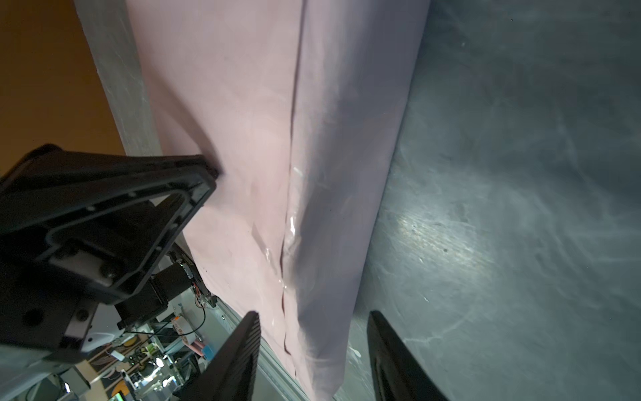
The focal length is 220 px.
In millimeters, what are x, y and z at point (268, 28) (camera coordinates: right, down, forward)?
(-13, -43, 63)

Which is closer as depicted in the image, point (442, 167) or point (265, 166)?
point (265, 166)

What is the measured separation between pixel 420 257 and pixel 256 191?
4.52 inches

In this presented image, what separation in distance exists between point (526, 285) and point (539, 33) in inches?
4.27

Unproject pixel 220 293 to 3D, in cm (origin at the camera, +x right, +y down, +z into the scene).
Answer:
(-8.4, 8.4, 20.2)

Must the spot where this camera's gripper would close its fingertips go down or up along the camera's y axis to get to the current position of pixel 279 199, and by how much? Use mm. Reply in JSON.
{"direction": "up", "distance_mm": 49}

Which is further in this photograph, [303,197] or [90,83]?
[90,83]

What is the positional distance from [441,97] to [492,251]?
0.081 m

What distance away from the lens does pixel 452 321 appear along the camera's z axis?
150mm

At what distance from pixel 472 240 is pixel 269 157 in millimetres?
118

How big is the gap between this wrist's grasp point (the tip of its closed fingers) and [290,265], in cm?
2.4

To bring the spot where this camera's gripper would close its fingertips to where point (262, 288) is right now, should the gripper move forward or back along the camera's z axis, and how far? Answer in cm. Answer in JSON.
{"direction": "forward", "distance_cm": 3.8}

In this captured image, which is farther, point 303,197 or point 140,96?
point 140,96

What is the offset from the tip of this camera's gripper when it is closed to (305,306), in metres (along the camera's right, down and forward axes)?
(-0.003, 0.002, 0.017)

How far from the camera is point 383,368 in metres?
0.076

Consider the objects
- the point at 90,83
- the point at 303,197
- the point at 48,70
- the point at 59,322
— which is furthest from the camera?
the point at 90,83

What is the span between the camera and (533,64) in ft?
0.292

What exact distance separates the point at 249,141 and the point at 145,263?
0.091 m

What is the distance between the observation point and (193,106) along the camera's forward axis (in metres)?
0.107

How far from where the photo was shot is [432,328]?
0.529 ft

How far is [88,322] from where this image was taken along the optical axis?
119 mm

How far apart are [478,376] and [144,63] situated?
277 millimetres

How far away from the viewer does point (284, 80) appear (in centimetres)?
6.5

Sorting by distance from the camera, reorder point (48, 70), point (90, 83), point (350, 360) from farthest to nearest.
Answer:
point (90, 83) > point (48, 70) > point (350, 360)

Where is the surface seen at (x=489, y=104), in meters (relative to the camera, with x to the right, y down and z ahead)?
(0.079, -0.038, 0.101)

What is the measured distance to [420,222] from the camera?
0.140 meters

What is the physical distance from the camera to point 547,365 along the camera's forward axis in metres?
0.123
